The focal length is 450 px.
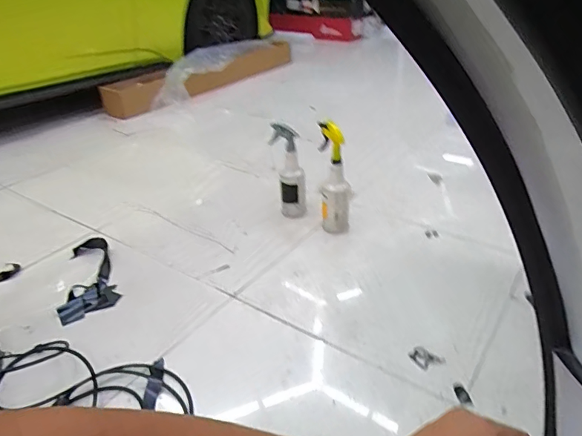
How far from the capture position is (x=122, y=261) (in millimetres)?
1358

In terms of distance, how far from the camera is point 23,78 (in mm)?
2296

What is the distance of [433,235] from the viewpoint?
1431 millimetres

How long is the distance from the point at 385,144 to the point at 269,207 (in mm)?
602

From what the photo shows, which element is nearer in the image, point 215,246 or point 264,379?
point 264,379

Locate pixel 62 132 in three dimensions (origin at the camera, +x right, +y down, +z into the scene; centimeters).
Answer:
(-120.1, -45.2, 242.6)

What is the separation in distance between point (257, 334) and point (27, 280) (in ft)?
2.551

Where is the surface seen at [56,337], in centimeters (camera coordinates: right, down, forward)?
(-59.6, 30.6, 117.4)

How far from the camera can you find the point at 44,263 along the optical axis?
1.405 meters

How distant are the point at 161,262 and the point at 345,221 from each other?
57.0 centimetres

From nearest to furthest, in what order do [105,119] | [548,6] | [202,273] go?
1. [548,6]
2. [202,273]
3. [105,119]

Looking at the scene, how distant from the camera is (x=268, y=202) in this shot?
1.677 metres

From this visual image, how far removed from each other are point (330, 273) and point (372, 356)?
315 millimetres

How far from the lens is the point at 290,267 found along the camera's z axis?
1.305 m

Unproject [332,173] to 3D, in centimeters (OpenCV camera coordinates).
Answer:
(13.0, -13.8, 139.2)

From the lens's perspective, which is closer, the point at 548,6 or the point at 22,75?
the point at 548,6

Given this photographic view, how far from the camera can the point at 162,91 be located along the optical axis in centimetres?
268.2

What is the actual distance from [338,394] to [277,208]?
77.2cm

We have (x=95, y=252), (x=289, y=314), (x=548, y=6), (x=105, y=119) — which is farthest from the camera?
(x=105, y=119)

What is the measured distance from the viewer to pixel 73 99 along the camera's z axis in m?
2.579

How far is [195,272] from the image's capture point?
129.9cm

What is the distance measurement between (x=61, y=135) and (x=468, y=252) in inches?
82.69

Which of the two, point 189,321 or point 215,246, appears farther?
point 215,246
